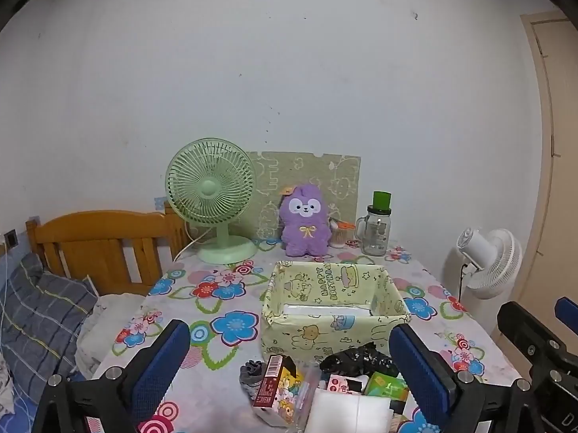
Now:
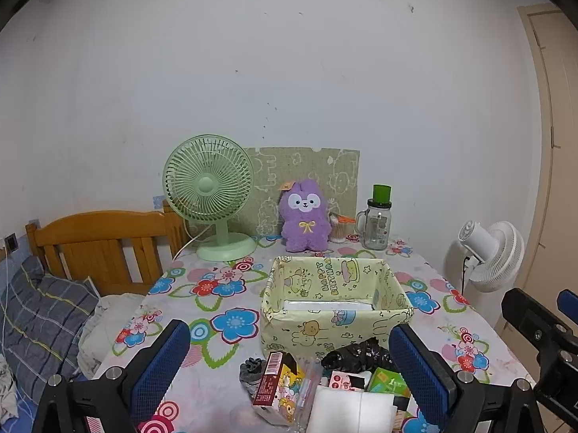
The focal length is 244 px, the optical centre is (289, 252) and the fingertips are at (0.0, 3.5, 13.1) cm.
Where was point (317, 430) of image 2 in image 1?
[315, 432]
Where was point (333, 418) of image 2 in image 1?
[331, 420]
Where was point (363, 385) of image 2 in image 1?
[360, 388]
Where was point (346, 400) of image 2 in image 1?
[343, 403]
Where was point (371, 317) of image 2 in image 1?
[369, 323]
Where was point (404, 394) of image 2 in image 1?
[401, 397]
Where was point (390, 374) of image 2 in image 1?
[387, 378]
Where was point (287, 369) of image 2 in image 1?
[287, 372]
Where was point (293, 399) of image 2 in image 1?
[292, 401]
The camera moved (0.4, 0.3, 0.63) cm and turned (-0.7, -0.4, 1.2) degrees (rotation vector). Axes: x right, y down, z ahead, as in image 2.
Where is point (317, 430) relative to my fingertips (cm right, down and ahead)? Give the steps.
Match in image 1: (315, 432)
Lens distortion: too large to triangulate
Depth by eye ≈ 20.1 cm
Right of the camera ≈ 2.9 cm
Down from the camera ≈ 18.3 cm
From the fingertips = (right, down, depth) - fingertips = (2.9, 18.3, 20.1) - (0.0, 3.5, 13.1) = (2.9, 14.8, 7.0) cm
Would closing now pinch that exact spot? no
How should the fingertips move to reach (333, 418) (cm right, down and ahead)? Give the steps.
Match in image 1: (331, 420)
Lens distortion: too large to triangulate
Depth by eye ≈ 20.5 cm
Right of the camera ≈ 4.6 cm
Down from the camera ≈ 17.0 cm
From the fingertips = (right, down, depth) - fingertips = (4.6, 17.0, 20.5) - (0.0, 3.5, 13.1) = (4.6, 13.5, 7.4) cm
Would closing now pinch that exact spot? no
